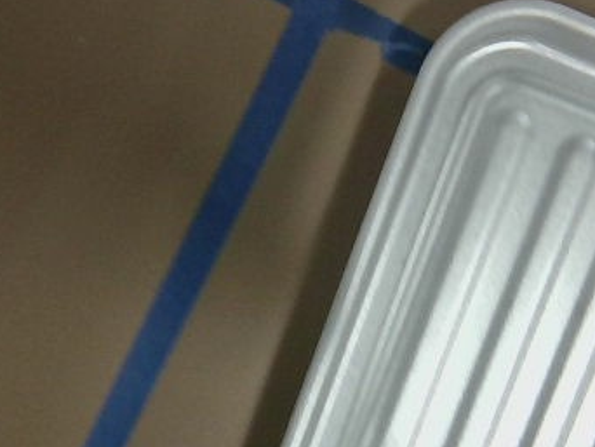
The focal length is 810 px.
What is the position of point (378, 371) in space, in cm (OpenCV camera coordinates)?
(2.3, 4.3, 23.3)

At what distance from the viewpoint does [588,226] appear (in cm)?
22.9

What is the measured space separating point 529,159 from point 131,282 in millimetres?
118

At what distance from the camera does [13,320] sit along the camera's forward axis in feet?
0.766

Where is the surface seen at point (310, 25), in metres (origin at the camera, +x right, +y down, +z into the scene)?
(0.004, -0.055, 0.225)

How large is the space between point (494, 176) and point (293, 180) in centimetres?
5.7

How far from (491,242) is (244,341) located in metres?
0.077

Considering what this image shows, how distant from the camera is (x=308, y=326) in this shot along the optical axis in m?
0.234

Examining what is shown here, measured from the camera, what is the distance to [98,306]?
0.233m

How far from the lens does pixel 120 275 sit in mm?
232

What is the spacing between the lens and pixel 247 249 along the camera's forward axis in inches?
9.11

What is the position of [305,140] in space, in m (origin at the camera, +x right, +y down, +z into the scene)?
(0.002, -0.023, 0.228)

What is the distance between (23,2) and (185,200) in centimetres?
6.8

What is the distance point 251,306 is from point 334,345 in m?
0.026

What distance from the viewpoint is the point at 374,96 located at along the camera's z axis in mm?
227

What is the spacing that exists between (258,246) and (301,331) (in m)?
0.028

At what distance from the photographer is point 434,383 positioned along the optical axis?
0.234m

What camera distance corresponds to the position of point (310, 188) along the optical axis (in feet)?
0.753
